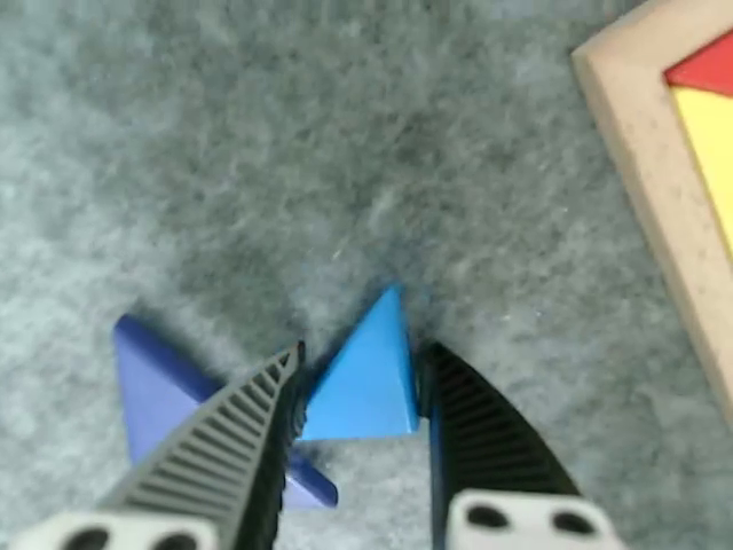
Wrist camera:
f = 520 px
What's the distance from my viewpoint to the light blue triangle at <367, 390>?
Maybe 0.112 m.

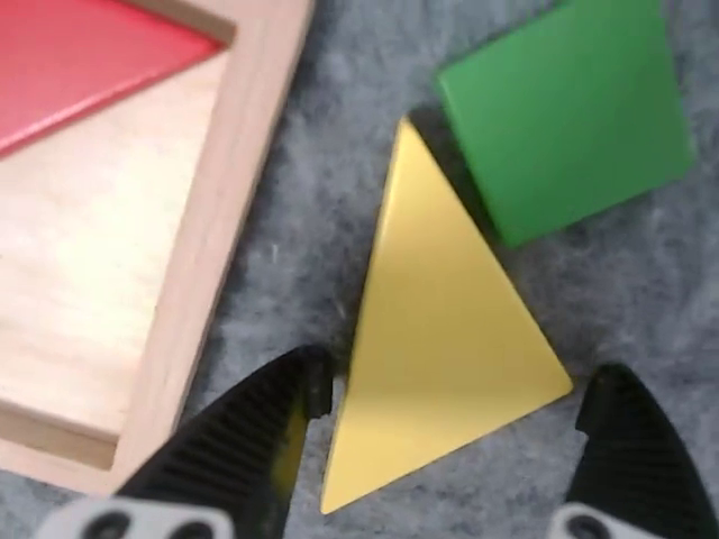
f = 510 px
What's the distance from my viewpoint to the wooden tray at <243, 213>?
Maybe 0.105 m.

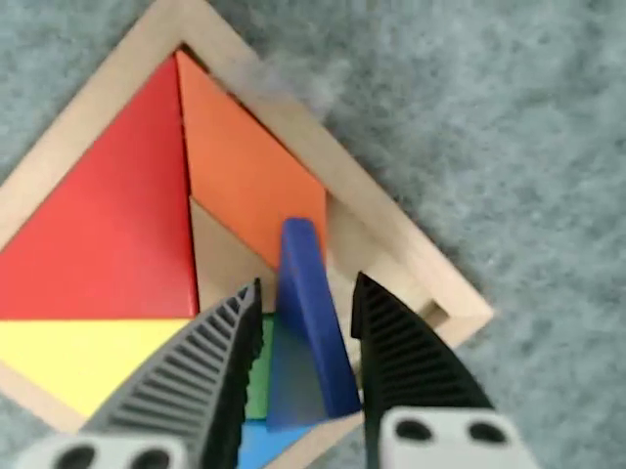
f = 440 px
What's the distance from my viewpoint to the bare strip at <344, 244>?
Maybe 0.111 m.

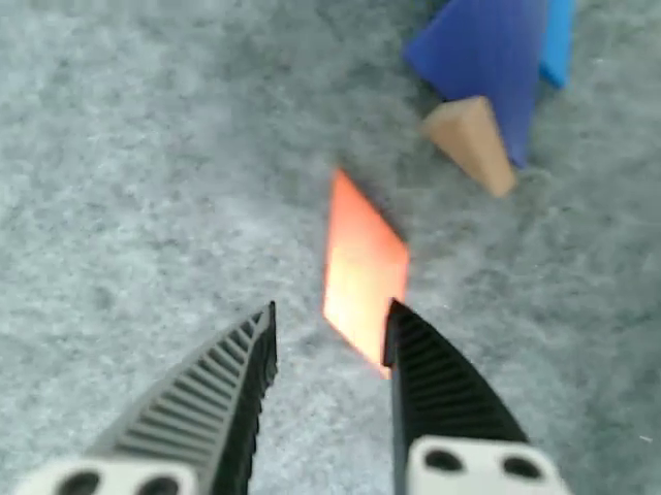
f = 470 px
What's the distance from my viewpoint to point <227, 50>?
Maybe 0.134 m.

